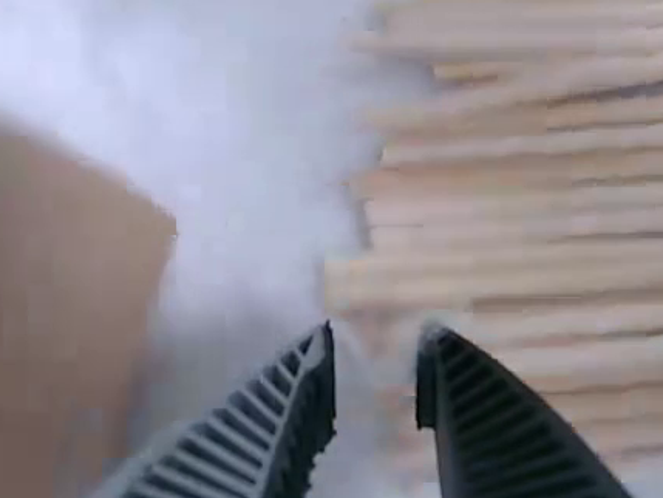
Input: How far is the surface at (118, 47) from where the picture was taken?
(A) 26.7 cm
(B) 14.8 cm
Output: B
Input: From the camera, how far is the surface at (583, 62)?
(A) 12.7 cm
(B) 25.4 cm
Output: A
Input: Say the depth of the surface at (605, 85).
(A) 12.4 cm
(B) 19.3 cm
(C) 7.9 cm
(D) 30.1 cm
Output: A
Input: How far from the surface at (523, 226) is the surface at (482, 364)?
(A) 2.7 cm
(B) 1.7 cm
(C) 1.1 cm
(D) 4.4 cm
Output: A
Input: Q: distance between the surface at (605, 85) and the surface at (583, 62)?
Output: 0.7 cm
